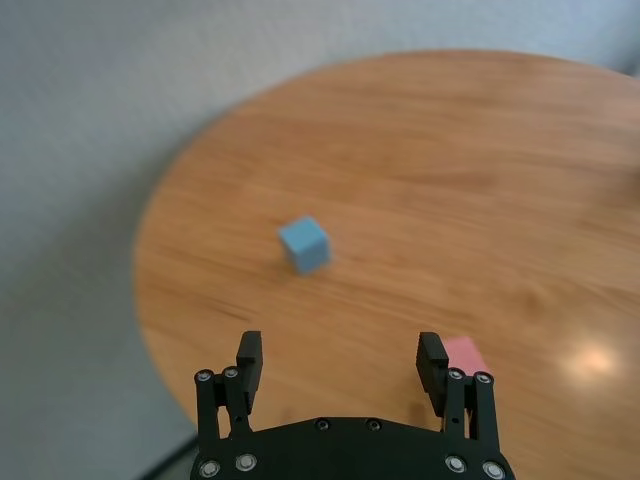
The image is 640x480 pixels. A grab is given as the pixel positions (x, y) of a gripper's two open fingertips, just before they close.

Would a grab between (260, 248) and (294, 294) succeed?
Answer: No

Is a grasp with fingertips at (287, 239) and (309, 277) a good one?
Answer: Yes

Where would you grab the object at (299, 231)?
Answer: [[278, 268], [332, 238]]

